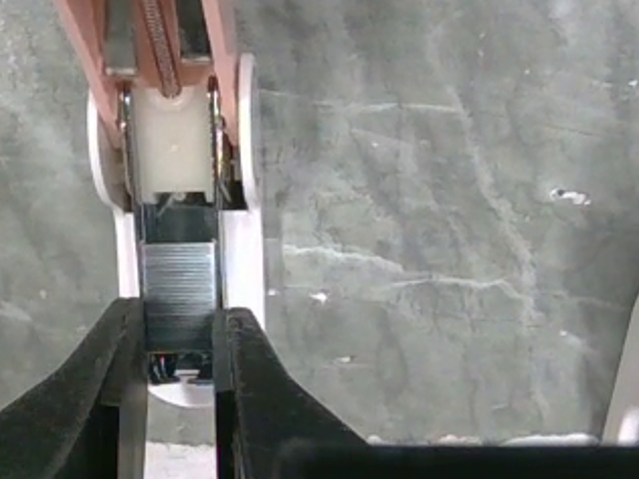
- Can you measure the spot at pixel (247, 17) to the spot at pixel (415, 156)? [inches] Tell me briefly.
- 1.6in or so.
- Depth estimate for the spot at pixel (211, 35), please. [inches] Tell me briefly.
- The camera is 4.9in from the spot at pixel (211, 35).
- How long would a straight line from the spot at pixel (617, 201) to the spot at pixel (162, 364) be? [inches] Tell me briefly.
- ~3.5in
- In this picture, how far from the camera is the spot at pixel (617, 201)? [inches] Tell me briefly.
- Somewhere near 6.7in.
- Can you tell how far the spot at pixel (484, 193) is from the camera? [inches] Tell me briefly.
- Maybe 6.6in.
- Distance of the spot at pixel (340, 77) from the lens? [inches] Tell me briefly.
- About 6.5in from the camera.
